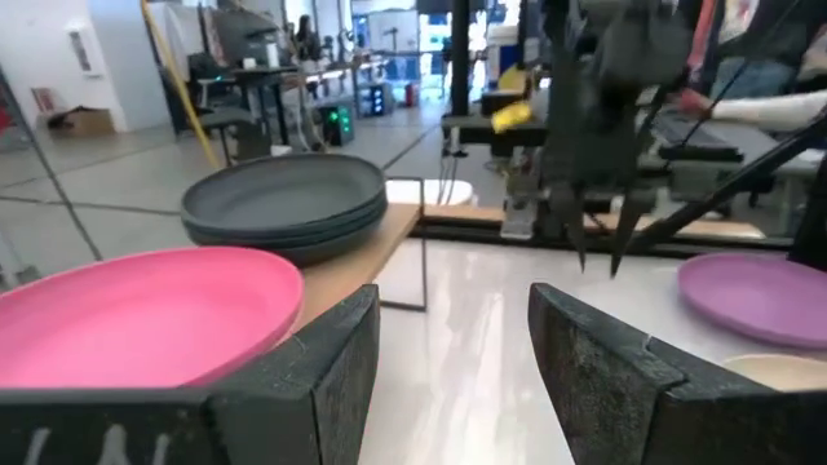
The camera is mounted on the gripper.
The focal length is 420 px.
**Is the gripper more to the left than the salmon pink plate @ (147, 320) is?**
No

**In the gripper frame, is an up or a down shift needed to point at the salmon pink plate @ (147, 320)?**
down

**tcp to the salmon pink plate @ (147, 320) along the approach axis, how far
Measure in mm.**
160

